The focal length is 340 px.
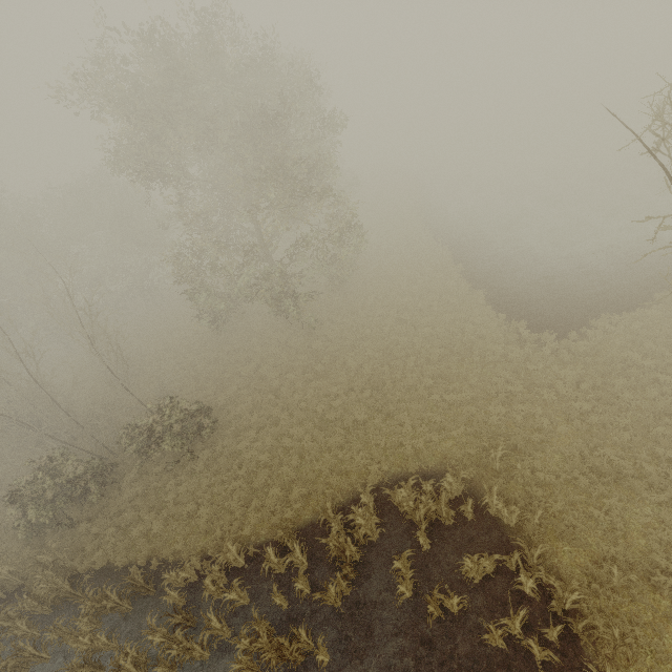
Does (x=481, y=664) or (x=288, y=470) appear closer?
(x=481, y=664)

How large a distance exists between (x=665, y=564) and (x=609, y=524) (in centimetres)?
139

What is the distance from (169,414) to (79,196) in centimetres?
2936

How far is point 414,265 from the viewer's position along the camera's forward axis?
27.2m

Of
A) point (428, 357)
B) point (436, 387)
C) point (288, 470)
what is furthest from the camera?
point (428, 357)

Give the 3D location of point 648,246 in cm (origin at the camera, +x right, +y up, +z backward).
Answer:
(1939, 557, -2086)

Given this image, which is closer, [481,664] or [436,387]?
[481,664]

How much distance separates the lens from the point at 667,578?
8.84 meters

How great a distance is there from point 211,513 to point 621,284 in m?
24.4

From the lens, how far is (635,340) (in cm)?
1538

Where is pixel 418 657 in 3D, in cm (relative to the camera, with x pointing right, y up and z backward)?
(235, -916, -956)

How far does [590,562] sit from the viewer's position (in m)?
10.0

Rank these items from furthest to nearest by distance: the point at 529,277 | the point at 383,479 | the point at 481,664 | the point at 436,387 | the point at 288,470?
the point at 529,277
the point at 436,387
the point at 288,470
the point at 383,479
the point at 481,664

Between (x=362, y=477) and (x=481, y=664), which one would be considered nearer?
(x=481, y=664)

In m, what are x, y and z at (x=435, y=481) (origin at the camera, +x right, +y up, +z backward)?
(3.94, -5.77, -13.33)

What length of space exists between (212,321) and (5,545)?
623 inches

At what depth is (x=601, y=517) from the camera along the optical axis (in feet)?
34.1

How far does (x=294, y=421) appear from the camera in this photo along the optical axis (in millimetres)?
17672

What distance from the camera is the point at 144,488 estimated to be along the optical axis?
688 inches

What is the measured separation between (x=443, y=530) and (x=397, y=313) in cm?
1417

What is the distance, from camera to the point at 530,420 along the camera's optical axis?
44.2ft

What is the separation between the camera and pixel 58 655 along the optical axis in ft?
41.3

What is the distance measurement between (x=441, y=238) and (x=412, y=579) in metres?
25.6
